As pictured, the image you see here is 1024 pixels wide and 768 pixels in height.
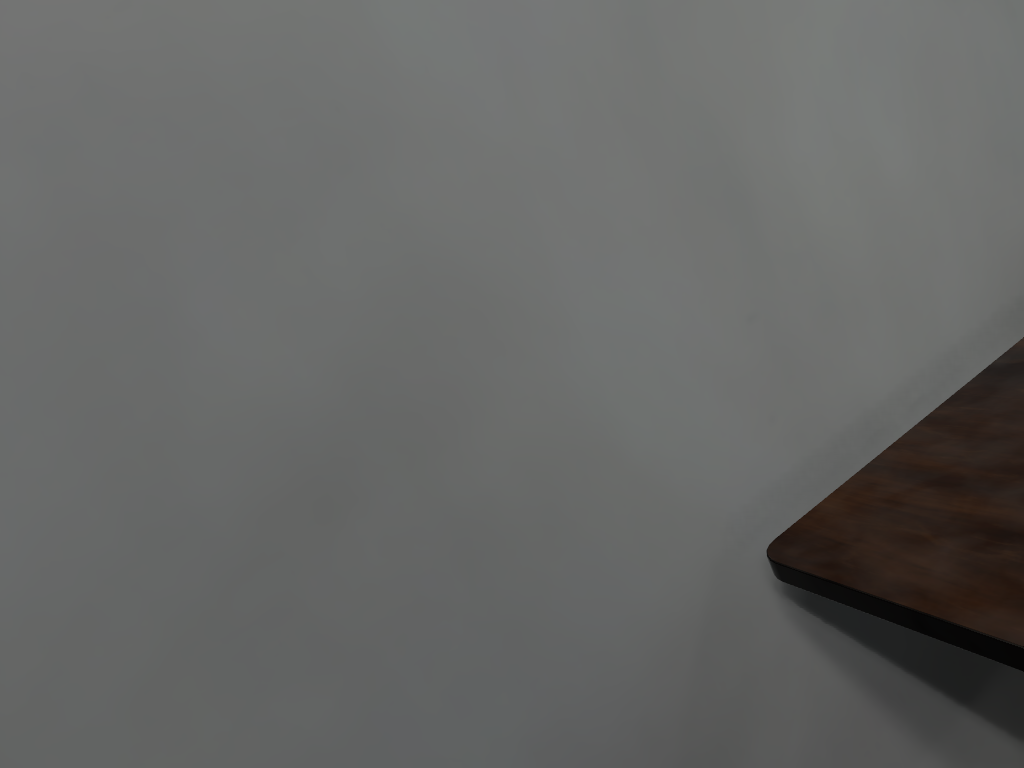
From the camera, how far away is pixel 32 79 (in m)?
0.389

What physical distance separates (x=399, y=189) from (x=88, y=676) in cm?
34.2

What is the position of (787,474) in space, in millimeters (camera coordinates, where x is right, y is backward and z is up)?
(243, -646, -80)

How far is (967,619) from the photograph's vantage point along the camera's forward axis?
42.8 centimetres

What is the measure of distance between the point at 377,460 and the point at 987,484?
0.437 m

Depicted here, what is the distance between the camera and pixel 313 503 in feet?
1.523

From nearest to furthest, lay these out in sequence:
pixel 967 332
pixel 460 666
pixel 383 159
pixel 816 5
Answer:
pixel 383 159 < pixel 460 666 < pixel 816 5 < pixel 967 332

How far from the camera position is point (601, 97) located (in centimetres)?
54.4

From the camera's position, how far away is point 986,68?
742 millimetres

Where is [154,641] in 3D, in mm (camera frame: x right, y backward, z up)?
(-208, -427, -150)

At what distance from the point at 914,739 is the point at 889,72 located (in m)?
0.653

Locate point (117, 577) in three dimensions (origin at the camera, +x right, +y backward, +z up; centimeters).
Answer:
(-22.5, -41.7, -11.0)

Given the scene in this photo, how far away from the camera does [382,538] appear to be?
48.5cm

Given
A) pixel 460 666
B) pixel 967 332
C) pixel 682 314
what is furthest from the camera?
pixel 967 332

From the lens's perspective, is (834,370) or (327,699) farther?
(834,370)

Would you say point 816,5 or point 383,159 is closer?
point 383,159

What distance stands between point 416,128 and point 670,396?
27.9 centimetres

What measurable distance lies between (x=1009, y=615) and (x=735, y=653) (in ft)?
0.820

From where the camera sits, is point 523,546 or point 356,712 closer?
point 356,712

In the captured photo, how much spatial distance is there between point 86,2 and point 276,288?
179mm

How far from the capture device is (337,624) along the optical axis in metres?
0.475

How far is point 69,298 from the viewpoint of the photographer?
15.78 inches

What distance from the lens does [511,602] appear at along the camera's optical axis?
530mm
